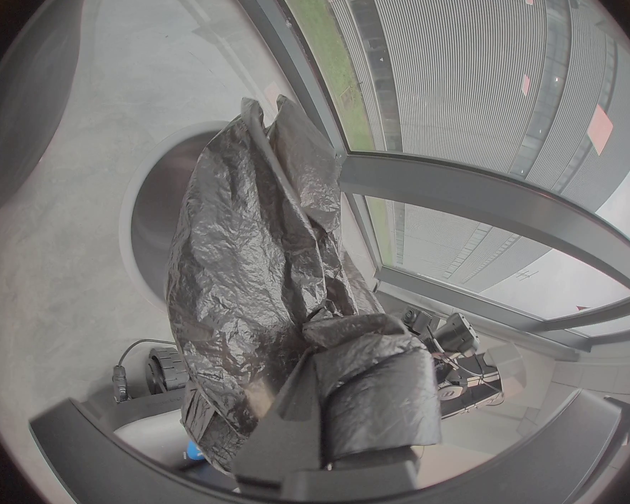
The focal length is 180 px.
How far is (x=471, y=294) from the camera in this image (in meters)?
1.355

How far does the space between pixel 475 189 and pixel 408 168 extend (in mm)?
224

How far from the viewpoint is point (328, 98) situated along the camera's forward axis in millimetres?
494

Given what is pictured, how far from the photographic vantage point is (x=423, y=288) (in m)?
1.620

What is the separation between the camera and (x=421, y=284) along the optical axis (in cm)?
163.1

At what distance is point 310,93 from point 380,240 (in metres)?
1.121

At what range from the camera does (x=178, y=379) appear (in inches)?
10.97

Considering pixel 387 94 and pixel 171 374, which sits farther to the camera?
pixel 387 94

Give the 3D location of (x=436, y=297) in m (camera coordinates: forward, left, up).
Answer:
(1.533, -1.154, -0.436)

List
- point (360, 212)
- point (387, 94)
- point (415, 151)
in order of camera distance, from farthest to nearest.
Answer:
point (360, 212) → point (415, 151) → point (387, 94)

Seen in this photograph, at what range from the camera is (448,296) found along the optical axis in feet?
4.825

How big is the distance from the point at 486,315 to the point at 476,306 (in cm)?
14.0

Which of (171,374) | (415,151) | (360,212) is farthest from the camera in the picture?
(360,212)

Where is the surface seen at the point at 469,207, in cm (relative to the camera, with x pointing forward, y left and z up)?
(42.4, -44.2, 12.9)

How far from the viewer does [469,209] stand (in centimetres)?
42.7

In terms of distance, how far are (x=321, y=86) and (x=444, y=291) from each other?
1.831m

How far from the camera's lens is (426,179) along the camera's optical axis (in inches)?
19.83

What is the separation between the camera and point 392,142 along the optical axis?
1.804 ft

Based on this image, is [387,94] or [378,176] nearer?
[387,94]

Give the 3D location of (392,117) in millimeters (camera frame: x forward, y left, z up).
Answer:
(463, -233, 416)

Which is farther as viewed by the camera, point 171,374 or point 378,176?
point 378,176

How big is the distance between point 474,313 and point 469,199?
1.500m

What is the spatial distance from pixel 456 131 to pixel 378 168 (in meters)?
0.280
